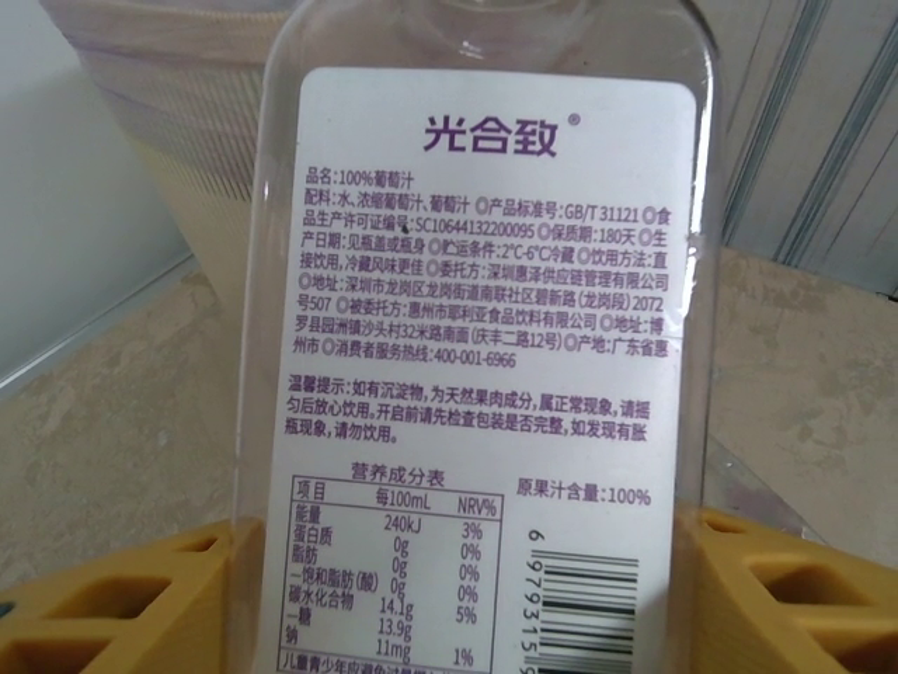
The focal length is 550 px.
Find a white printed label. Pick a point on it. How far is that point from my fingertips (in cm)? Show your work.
Where the fingertips would meet: pixel (448, 533), depth ≈ 9.4 cm
White printed label: pixel (472, 509), depth ≈ 6.9 cm
Ahead = object depth - fingertip depth = 6.9 - 9.4 = -2.5 cm
Right of the fingertips ≈ 0.3 cm
Down from the fingertips ≈ -1.2 cm
Distance = √(ahead² + right² + down²) = √((-2.5)² + 0.3² + (-1.2)²) = 2.8 cm
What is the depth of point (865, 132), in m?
0.504
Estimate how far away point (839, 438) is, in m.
0.416
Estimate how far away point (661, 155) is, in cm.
6.9
